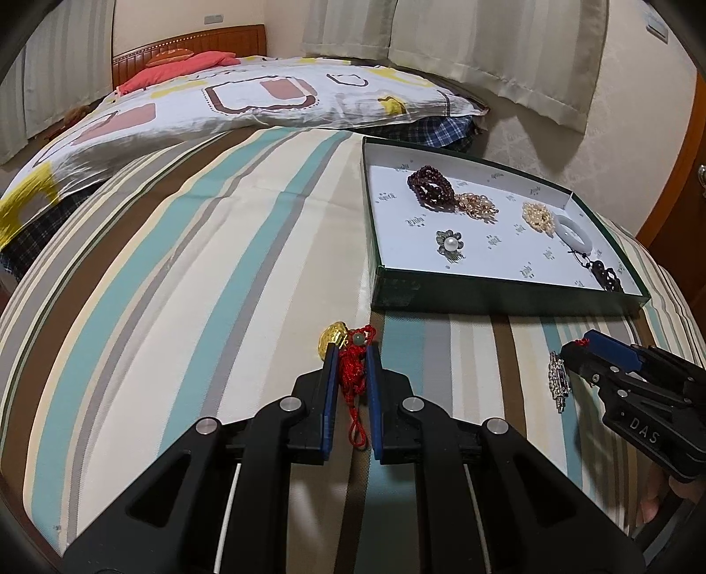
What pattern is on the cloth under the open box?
Striped
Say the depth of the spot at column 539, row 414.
0.121 m
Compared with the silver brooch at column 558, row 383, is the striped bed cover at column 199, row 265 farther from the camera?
yes
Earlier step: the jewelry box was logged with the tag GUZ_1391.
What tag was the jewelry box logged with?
The jewelry box was logged with the tag GUZ_1391.
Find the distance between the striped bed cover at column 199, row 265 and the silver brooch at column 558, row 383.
0.256 m
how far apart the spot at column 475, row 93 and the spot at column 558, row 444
1.110 m
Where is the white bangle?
In the open box
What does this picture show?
Black and blue grippers work over a cloth-covered surface in a bedroom, with a gold and red ornament between the nearest jaws and an open box of jewelry nearby.
